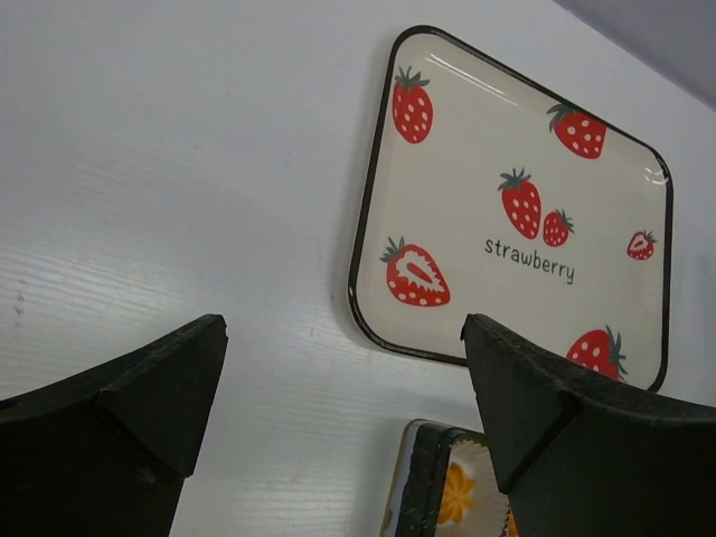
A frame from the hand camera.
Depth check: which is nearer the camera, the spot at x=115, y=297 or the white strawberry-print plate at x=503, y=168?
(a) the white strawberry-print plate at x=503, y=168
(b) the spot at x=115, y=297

(b)

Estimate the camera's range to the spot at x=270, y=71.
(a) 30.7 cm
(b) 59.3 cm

(a)

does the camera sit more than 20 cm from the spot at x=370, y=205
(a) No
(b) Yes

(b)

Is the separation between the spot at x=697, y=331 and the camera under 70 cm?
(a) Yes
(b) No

(a)

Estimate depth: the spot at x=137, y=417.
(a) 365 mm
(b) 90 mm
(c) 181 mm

(b)

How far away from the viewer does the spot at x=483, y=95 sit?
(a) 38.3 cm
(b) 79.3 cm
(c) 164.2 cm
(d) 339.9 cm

(a)

